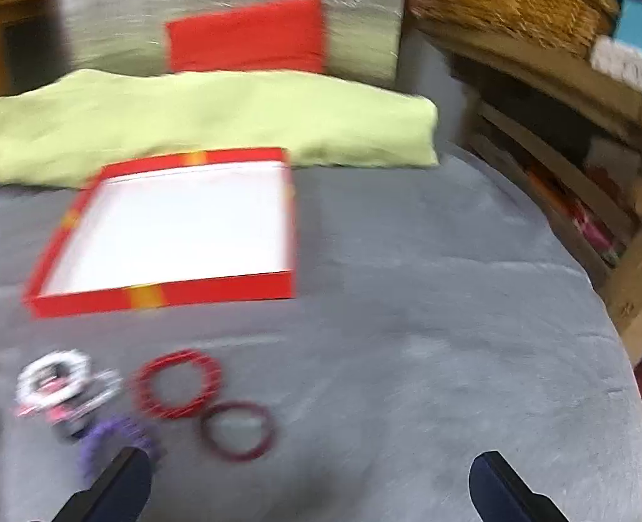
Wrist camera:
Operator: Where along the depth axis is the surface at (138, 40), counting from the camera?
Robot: The surface at (138, 40) sits about 89.6cm away.
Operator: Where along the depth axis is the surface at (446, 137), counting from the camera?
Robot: The surface at (446, 137) sits about 116.2cm away.
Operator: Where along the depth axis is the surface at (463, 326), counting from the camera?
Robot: The surface at (463, 326) sits about 32.8cm away.
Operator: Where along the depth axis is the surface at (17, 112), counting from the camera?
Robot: The surface at (17, 112) sits about 48.8cm away.
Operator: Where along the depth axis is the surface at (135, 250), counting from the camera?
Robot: The surface at (135, 250) sits about 37.9cm away.
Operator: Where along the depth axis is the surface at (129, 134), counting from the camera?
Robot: The surface at (129, 134) sits about 50.0cm away.
